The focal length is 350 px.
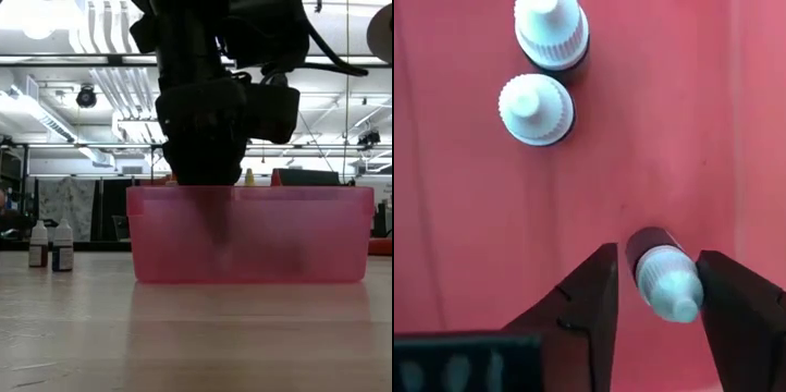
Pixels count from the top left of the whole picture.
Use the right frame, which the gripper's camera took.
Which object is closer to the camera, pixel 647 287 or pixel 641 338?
pixel 647 287

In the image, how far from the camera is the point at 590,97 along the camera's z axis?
12.1 cm

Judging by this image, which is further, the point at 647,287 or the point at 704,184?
the point at 704,184

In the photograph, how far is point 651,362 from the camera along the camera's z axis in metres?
0.137

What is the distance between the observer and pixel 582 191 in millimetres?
126

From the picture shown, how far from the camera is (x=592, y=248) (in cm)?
13.0

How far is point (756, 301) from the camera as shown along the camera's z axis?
6.7 centimetres

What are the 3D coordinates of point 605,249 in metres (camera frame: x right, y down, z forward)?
(0.005, 0.015, 0.100)

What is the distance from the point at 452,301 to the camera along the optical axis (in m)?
0.133

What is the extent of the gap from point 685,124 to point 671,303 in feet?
0.214

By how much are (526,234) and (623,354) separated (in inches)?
2.37

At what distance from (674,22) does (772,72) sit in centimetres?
3.9

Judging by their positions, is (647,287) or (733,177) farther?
(733,177)

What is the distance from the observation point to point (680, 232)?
12.9 centimetres

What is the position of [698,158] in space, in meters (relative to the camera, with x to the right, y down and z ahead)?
(0.039, -0.014, 0.124)

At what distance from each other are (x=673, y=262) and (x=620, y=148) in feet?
0.157

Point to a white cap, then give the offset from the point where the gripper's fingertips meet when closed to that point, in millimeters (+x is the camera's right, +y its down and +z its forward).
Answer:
[665,277], offset (-3, 1, -18)

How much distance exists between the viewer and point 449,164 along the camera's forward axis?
125mm
